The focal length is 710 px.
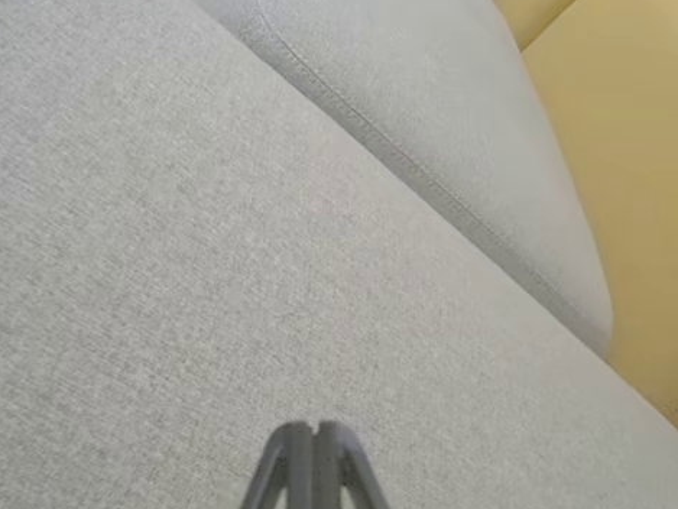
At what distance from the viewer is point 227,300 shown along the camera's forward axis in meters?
0.263

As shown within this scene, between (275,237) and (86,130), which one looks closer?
(86,130)

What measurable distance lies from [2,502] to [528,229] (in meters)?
0.651

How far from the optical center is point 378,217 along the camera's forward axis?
0.407m

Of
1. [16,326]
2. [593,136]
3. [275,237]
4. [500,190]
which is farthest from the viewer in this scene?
[593,136]

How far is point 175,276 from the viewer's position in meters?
0.251

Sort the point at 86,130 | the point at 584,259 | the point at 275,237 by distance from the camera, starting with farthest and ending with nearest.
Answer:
the point at 584,259 → the point at 275,237 → the point at 86,130

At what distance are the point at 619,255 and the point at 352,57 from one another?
0.502 meters

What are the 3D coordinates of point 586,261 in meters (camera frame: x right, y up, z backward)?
(0.278, -0.009, -0.820)

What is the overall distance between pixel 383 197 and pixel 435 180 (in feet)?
0.829

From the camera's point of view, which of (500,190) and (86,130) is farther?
(500,190)

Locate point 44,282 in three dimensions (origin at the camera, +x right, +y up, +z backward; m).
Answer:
(-0.089, -0.008, -0.211)

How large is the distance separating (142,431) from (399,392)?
13.0cm

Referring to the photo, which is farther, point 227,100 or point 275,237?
point 227,100

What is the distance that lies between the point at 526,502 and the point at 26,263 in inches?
9.18

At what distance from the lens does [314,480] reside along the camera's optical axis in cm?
8.5

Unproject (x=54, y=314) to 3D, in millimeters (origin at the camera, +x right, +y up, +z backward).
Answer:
(-84, -17, -206)

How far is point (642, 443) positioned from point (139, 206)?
14.71 inches

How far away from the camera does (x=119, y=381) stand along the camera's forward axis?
0.206m

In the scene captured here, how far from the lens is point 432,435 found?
294 millimetres

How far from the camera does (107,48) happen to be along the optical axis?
32.5cm

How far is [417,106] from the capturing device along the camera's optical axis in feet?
2.313

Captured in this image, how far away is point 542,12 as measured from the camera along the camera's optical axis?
1741 millimetres
